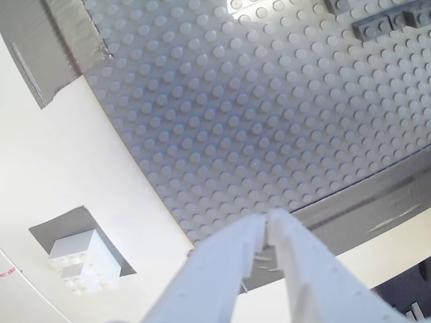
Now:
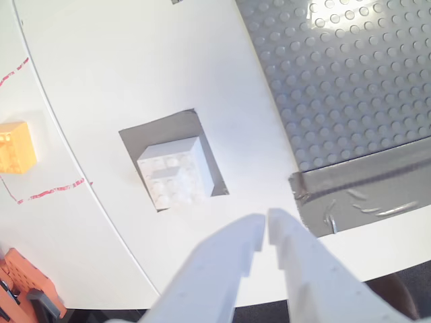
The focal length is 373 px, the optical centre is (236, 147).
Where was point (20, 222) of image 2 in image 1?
out of view
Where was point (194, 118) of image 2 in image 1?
[87, 213]
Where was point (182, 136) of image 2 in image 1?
[81, 229]
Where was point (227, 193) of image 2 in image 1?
[135, 272]
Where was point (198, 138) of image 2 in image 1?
[95, 231]
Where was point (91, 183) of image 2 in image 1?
[21, 270]
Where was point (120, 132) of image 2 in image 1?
[29, 229]
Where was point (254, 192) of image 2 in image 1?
[158, 269]
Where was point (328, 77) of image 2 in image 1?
[204, 161]
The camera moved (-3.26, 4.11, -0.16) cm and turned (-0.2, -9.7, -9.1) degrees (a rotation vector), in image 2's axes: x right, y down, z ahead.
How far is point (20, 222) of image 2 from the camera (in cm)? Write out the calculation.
In image 1: out of view, so can't triangulate
Depth by eye ~ 26.1 cm
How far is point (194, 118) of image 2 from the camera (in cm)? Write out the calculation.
In image 1: (87, 213)
Lens distortion: too large to triangulate
Depth by eye ~ 19.9 cm
